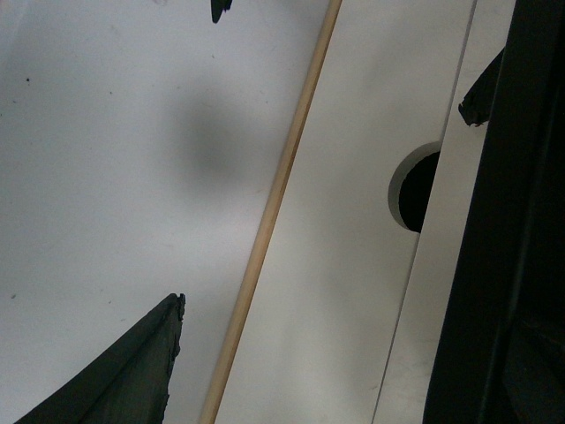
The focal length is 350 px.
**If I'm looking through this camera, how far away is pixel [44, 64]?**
17.7 cm

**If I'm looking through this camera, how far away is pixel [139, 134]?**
20.3 cm

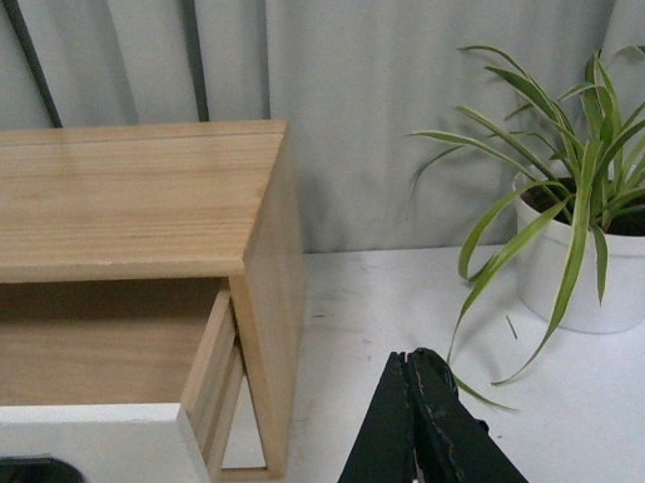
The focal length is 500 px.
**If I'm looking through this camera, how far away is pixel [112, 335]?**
35.8 cm

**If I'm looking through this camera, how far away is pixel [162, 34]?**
50.1 cm

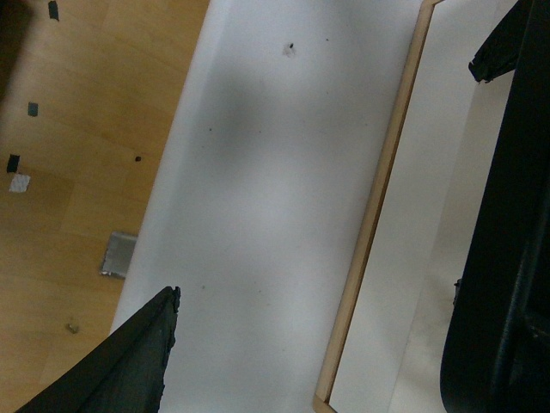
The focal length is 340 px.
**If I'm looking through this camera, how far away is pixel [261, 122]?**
24.1 cm

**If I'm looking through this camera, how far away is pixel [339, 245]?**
27.9 cm

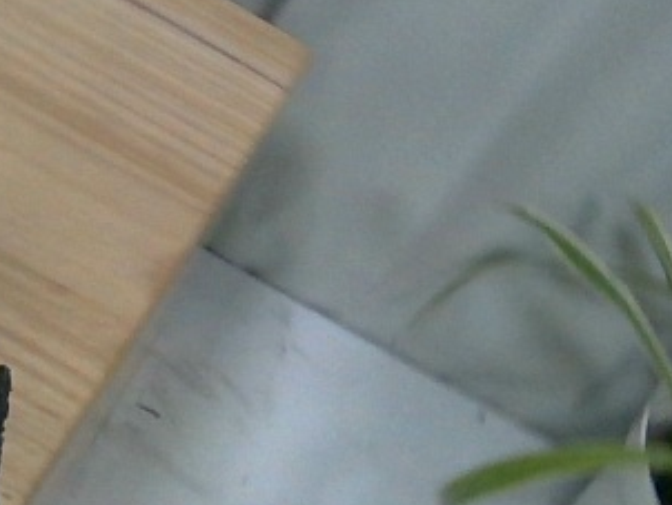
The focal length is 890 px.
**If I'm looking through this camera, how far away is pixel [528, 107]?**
45.7 cm

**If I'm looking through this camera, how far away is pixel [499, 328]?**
56.3 cm

